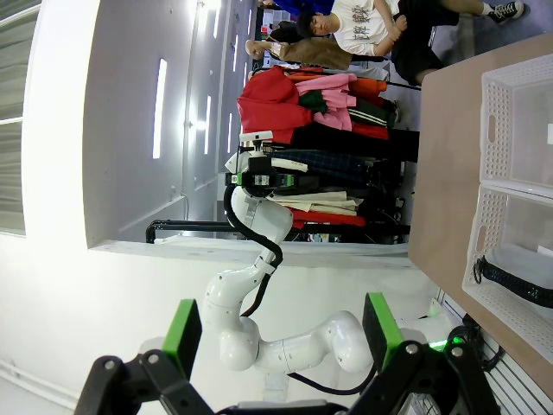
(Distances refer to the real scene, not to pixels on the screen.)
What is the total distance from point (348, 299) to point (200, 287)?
0.943m

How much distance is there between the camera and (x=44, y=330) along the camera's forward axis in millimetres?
1920

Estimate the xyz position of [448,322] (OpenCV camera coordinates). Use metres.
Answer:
(0.544, 0.348, 0.845)

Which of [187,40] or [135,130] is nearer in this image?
[135,130]

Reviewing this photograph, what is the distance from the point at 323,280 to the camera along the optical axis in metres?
1.900

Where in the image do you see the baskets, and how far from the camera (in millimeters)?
[492, 130], 477 millimeters

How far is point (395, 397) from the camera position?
3.66 inches

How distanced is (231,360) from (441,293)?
717 mm

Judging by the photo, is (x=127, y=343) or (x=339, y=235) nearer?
(x=127, y=343)

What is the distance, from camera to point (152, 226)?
2.111 metres

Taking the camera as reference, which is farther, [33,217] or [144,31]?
[144,31]

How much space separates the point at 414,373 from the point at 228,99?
5.980m

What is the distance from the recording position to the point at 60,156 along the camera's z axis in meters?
1.701

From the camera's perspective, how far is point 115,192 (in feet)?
7.309

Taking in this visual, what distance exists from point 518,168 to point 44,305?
279.4 centimetres

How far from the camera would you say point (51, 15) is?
1492 mm

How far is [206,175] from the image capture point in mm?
5075

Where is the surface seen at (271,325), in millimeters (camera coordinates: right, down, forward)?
(-34, 727, 1936)
